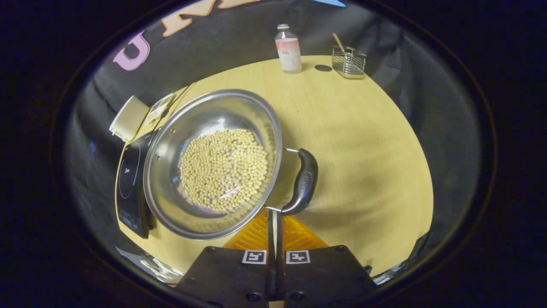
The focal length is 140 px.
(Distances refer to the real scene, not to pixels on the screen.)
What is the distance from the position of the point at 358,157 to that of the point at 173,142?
0.37 meters

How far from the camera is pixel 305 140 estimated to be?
238 mm

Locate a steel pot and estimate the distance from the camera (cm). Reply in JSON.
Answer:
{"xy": [169, 141], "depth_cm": 23.3}

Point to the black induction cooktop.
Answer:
(128, 179)

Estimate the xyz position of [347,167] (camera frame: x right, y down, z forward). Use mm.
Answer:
(122, 20, 204)

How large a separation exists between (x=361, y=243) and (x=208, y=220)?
0.25 m

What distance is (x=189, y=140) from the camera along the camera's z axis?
26.2 centimetres

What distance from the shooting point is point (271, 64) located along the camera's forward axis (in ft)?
1.30

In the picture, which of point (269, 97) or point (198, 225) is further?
point (269, 97)

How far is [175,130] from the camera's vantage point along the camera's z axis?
0.776 ft

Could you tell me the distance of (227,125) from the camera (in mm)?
262

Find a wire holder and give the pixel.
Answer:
(348, 62)

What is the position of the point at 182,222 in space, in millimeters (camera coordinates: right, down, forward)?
(-151, 122, 164)

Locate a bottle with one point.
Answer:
[286, 48]

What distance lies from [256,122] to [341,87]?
26.0cm

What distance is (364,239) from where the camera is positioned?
14.5cm

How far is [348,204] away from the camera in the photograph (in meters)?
0.18

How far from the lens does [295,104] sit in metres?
0.28

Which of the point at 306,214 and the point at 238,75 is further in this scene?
the point at 238,75

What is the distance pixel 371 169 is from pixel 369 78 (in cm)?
36.0
